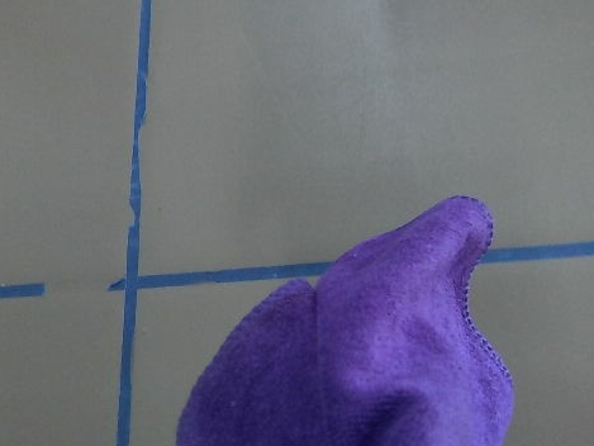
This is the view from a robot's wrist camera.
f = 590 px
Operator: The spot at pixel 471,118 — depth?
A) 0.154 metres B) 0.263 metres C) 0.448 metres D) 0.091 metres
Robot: C)
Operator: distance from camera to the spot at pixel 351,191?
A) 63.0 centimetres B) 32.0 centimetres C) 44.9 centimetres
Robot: C)
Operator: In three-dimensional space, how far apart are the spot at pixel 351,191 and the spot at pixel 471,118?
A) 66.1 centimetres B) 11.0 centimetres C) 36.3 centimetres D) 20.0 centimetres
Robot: B)
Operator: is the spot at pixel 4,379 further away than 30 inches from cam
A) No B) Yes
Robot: A)
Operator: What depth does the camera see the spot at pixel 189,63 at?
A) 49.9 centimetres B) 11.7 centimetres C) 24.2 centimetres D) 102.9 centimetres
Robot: A)
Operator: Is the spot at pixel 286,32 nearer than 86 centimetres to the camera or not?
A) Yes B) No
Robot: A)
